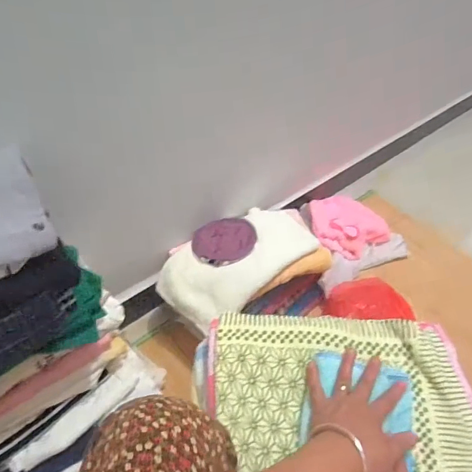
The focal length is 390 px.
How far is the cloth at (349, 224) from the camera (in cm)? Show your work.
Opposite edges: (312, 200), (375, 245)
True size ~ 21.4 cm
Size in pixels = sqrt((375 - 312)**2 + (245 - 200)**2) = 77 px
Distance from the camera = focal length * true size / size in pixels = 390 * 21.4 / 77 = 108.4 cm
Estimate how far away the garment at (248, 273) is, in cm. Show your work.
Opposite edges: (173, 310), (291, 213)
True size ~ 32.9 cm
Size in pixels = sqrt((291 - 173)**2 + (310 - 213)**2) = 153 px
Distance from the camera = focal length * true size / size in pixels = 390 * 32.9 / 153 = 83.9 cm
